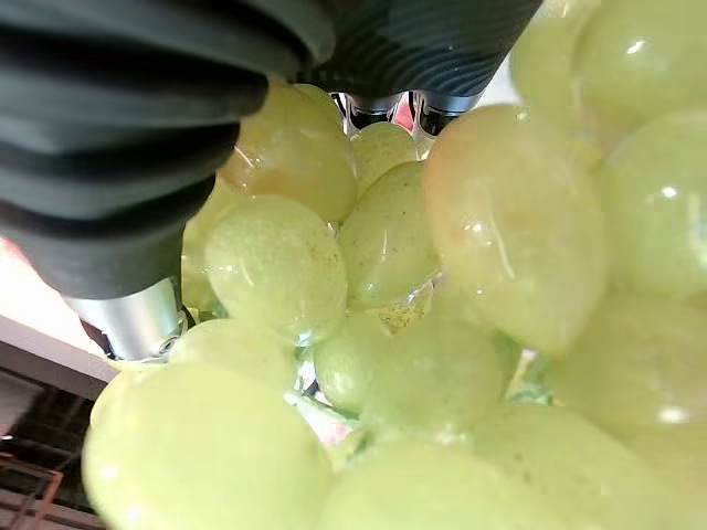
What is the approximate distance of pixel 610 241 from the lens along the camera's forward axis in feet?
0.20

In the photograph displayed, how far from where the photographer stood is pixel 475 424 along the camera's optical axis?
0.06 metres

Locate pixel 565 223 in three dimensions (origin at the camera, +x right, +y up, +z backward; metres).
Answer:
(0.039, 0.010, -0.061)

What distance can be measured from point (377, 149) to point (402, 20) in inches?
0.97

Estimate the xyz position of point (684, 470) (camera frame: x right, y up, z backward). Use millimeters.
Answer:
(49, -27, -49)

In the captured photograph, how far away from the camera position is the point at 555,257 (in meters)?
0.06

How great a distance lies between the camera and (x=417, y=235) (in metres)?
0.08

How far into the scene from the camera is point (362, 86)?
0.08 m

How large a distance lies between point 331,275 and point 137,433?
0.163ft

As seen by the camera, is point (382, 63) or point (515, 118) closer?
point (515, 118)

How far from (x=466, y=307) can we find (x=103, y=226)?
6.2 centimetres

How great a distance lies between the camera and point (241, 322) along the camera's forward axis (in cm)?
6.4

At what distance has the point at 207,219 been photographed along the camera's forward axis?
0.226 feet

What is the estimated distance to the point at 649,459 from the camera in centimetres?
5.1

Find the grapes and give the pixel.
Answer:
(442, 276)

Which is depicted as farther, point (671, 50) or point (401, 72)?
point (401, 72)

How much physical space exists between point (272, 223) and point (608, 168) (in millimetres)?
60

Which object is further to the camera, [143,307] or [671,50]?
[143,307]
